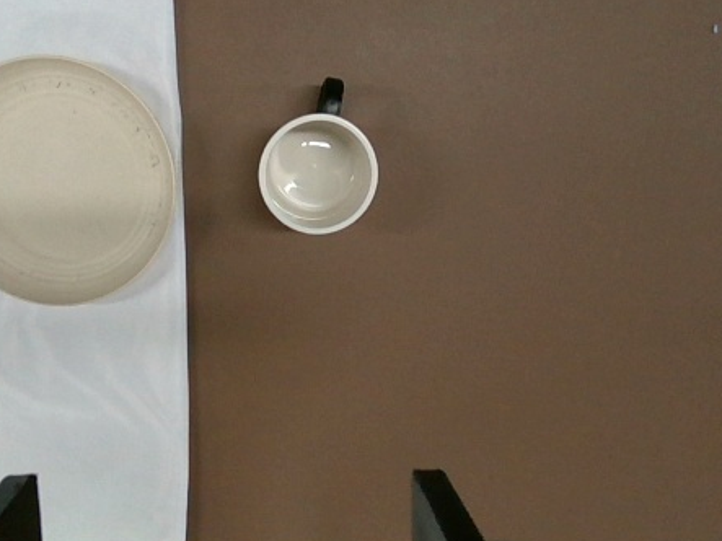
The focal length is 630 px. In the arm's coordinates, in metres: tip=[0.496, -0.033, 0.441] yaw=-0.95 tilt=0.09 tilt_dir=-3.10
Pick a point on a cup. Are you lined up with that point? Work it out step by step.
Cup: pixel (320, 173)
Where the gripper would land: (275, 226)
Offset right in the picture ~ 0.042 m
Offset up in the picture ~ 0.051 m
Picture right, in the arm's axes = (cos(yaw), sin(yaw)) = (cos(-0.95), sin(-0.95)) = (0.582, -0.813)
Picture up, in the arm's axes = (-sin(yaw), cos(yaw)) = (0.813, 0.582)
Move = offset right * picture right + offset up * picture up = 0.042 * (0.582, -0.813) + 0.051 * (0.813, 0.582) = (0.066, -0.004) m
New position = tip + move = (0.496, -0.033) + (0.066, -0.004) = (0.562, -0.037) m
Length of the move = sqrt(0.066**2 + (-0.004)**2) = 0.066 m
Lined up (within 0.02 m)? 0.066 >= 0.02, so no
